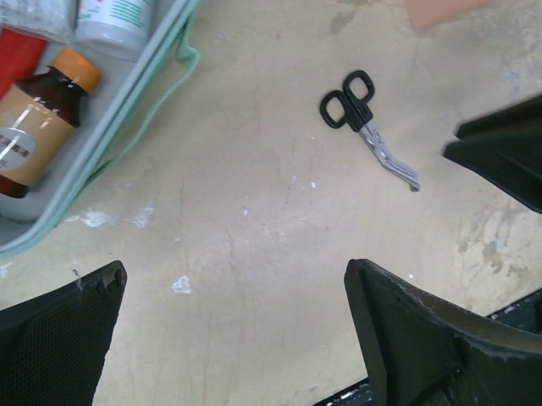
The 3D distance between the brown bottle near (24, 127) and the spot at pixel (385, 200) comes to 0.32 meters.
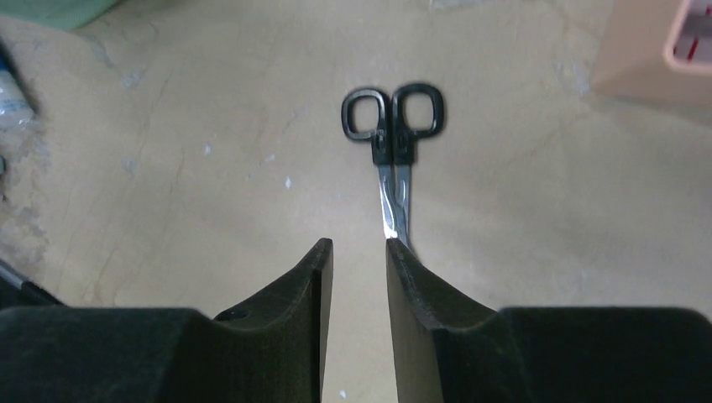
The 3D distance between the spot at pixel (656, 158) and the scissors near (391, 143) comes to 0.14 meters.
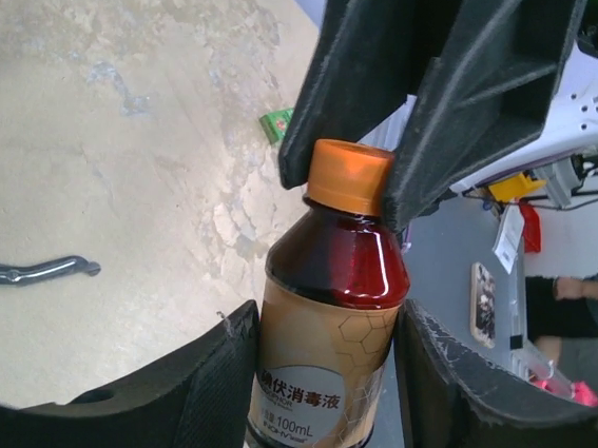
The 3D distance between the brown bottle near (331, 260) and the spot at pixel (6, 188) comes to 0.32 meters.
